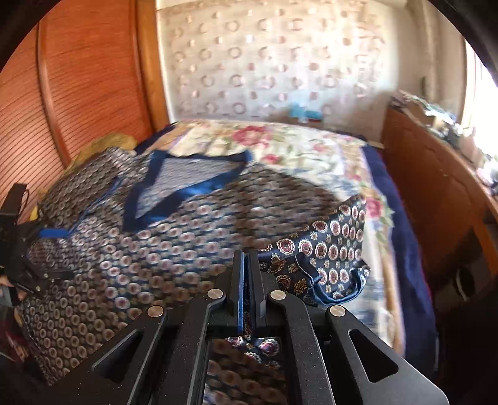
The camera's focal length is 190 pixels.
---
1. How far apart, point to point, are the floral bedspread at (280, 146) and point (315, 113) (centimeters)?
98.9 cm
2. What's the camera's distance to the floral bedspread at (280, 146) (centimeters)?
101.1 cm
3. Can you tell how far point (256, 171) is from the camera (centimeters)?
30.9 cm
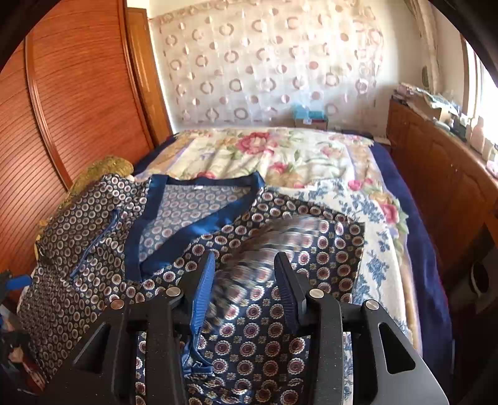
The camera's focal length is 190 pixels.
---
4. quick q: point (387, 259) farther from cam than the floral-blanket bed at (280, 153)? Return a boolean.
False
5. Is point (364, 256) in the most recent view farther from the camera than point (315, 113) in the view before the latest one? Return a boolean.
False
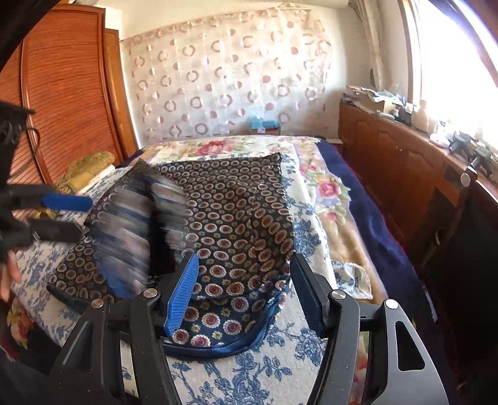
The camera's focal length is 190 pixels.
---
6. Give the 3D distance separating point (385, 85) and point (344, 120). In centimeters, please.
64.3 cm
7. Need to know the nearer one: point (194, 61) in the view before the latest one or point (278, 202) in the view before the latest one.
Point (278, 202) in the view before the latest one
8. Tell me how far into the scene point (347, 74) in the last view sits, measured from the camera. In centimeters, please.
151.9 cm
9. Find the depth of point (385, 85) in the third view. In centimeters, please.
119.5 cm
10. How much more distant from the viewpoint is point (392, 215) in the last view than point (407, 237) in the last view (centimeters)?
17.8 cm
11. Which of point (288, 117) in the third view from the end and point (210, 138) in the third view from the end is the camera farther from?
Point (288, 117) in the third view from the end
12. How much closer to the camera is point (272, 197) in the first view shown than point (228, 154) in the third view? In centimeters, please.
90.8 cm
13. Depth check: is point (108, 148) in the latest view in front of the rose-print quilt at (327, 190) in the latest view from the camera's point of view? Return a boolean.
False
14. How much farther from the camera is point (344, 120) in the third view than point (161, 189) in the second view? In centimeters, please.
134.6 cm
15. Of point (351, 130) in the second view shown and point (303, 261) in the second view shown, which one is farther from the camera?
Point (351, 130) in the second view shown
